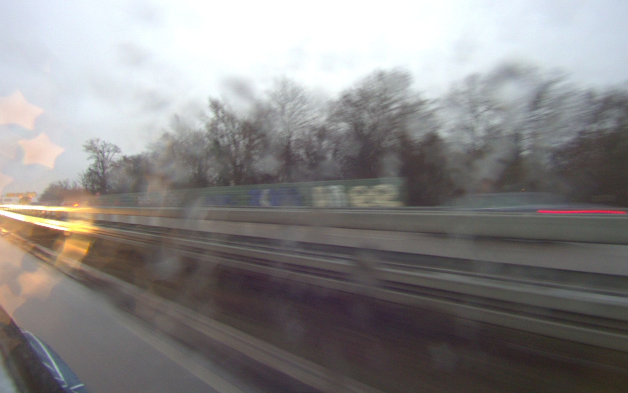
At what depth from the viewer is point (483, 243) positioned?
8.70 ft

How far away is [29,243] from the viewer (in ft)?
38.4

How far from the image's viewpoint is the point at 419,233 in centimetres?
302

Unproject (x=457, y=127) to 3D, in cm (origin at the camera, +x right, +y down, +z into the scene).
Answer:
(1501, -663, 3310)

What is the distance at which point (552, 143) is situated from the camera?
26.0 meters

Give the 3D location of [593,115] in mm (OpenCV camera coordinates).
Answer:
(23470, -6436, 26964)

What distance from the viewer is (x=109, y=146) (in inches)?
2837

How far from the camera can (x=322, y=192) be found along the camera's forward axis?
24.3m

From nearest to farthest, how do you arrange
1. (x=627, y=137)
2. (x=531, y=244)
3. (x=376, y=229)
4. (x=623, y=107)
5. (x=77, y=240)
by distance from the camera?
(x=531, y=244), (x=376, y=229), (x=77, y=240), (x=623, y=107), (x=627, y=137)

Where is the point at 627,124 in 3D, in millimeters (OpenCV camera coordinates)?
(22935, -4967, 23508)

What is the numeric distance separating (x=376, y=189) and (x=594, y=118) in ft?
54.0

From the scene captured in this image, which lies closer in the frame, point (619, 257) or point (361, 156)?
point (619, 257)

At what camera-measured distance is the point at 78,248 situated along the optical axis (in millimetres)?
9761

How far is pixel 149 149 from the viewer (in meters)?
50.8

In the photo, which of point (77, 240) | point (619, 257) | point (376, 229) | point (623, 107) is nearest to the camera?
point (619, 257)

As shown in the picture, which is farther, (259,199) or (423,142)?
(259,199)

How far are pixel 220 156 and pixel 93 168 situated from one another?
53.6 m

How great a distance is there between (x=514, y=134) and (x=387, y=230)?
28.1 m

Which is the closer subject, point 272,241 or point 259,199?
point 272,241

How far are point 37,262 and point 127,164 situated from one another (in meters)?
64.2

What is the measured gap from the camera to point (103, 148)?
74.5 metres

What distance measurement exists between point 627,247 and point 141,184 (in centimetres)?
6544

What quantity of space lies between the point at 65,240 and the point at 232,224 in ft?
32.5
